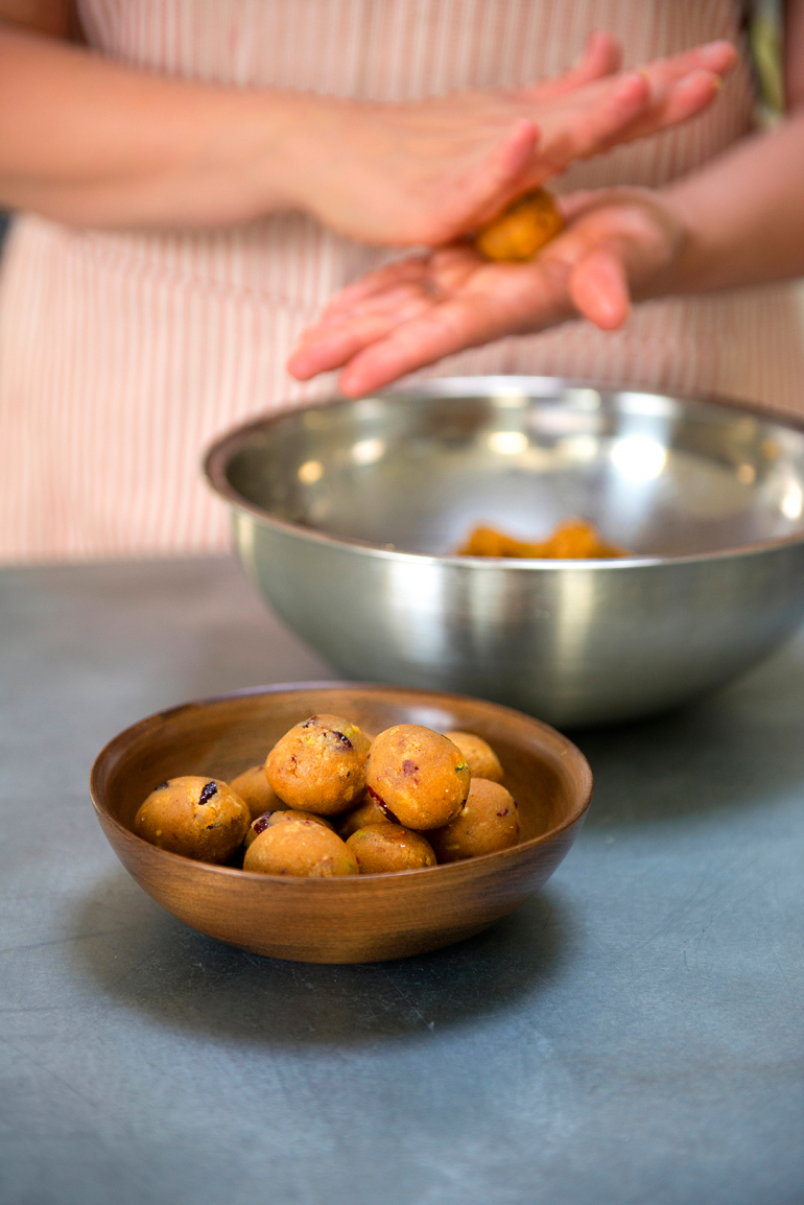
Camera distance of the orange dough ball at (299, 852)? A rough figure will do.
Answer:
It's about 56 centimetres away.
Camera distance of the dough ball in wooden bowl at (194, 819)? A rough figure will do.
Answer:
It's about 57 centimetres away.
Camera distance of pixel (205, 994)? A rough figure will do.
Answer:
It's about 57 centimetres away.
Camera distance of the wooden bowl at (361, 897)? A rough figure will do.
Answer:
It's about 54 centimetres away.
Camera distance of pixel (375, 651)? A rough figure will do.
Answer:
It's about 73 centimetres away.
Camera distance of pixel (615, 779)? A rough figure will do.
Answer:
It's about 73 centimetres away.
